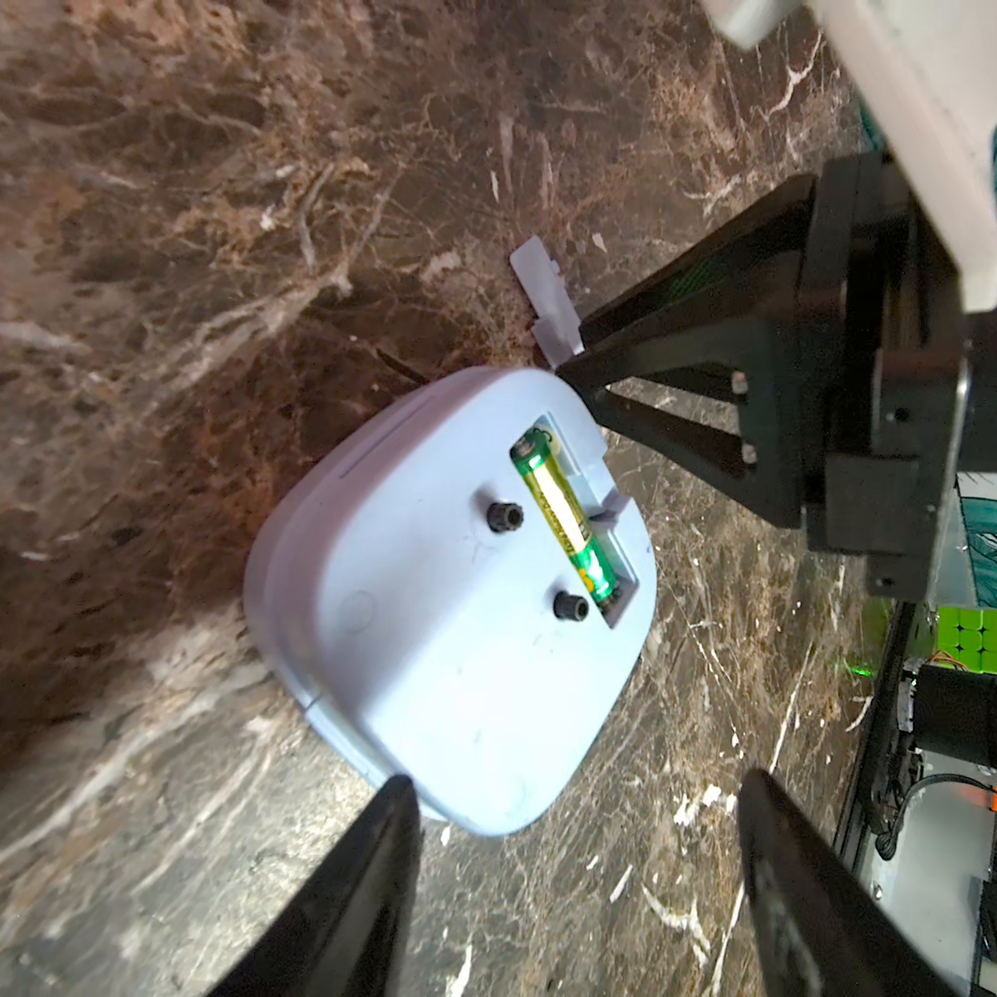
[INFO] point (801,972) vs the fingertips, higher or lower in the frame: lower
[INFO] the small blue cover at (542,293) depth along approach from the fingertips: 13.4 cm
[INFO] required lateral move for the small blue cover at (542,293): left
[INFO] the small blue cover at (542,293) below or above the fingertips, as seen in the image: above
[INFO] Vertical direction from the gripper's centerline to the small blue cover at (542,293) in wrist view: up
